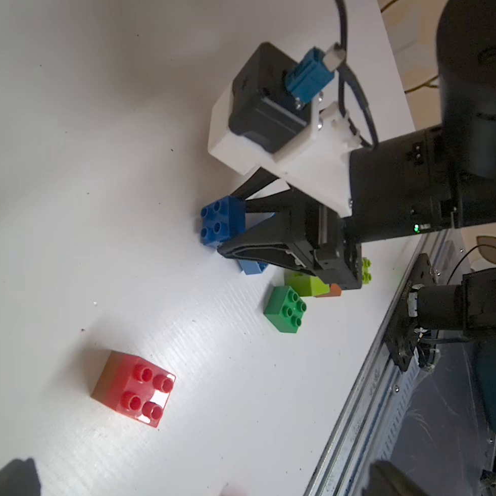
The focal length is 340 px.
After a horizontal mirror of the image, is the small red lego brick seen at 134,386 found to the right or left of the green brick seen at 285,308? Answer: Right.
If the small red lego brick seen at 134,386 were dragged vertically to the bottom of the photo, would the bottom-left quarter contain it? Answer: Yes.
